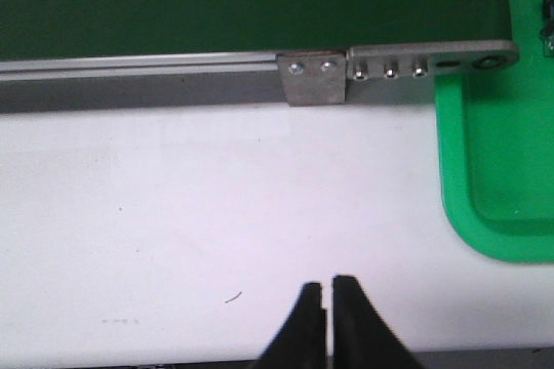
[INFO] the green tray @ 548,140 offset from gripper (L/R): right: 12.5 cm
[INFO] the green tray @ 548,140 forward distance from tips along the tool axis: 18.8 cm
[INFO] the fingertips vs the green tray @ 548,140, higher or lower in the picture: lower
